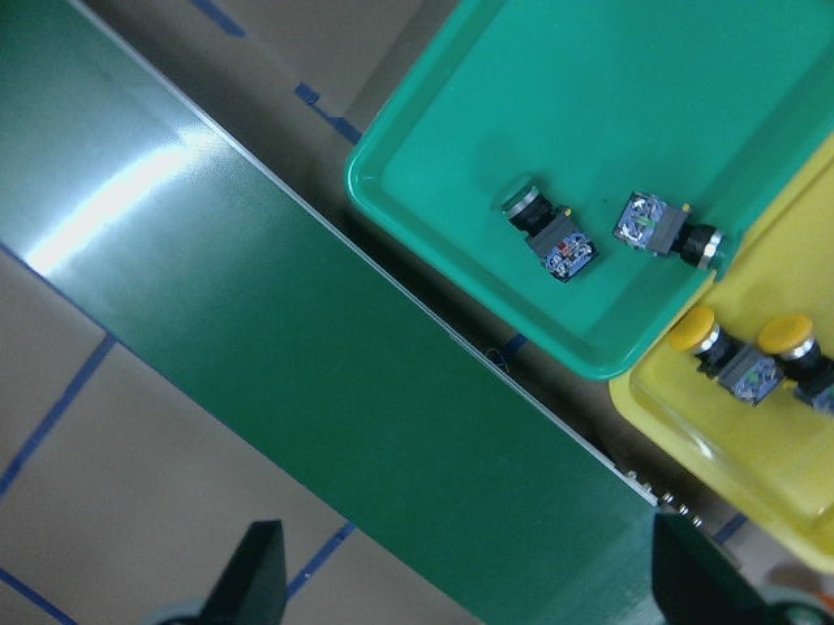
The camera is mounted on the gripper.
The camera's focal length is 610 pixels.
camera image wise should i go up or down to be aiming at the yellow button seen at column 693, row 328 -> up
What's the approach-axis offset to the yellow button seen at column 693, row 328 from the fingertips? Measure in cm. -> 28.1
